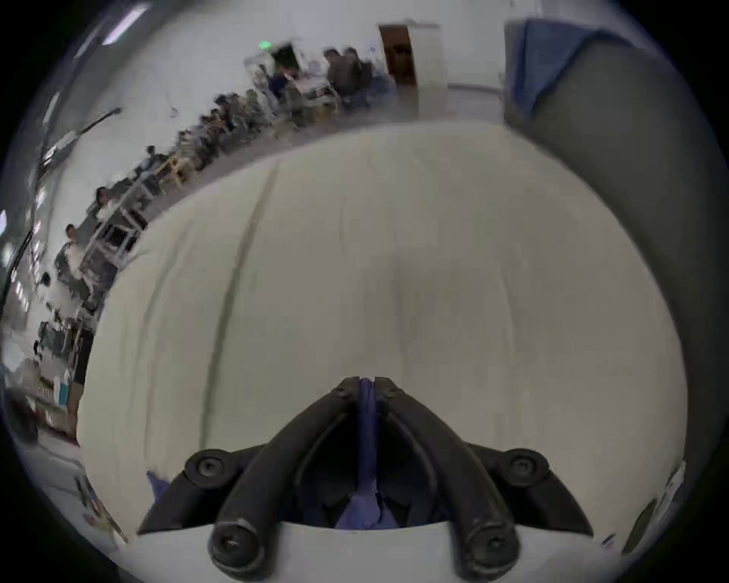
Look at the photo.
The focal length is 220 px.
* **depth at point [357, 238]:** 355 mm
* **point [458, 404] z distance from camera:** 201 mm
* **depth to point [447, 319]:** 255 mm
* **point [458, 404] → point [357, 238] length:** 287 mm
